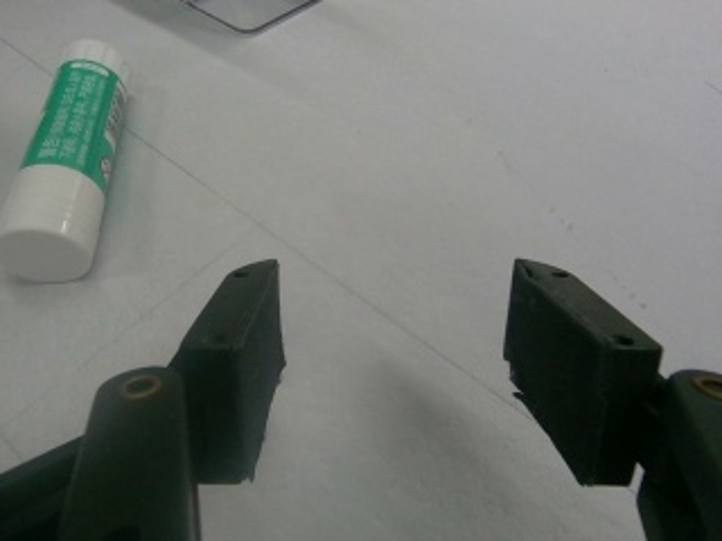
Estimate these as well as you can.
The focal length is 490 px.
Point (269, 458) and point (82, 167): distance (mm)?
Estimated: 104 millimetres.
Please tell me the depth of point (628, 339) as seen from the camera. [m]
Roughly 0.068 metres.
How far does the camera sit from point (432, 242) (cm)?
About 16.7 centimetres from the camera.
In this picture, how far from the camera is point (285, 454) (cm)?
It's about 12.5 centimetres away.
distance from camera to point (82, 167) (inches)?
I'd say 5.8 inches.
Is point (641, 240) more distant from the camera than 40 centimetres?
No.
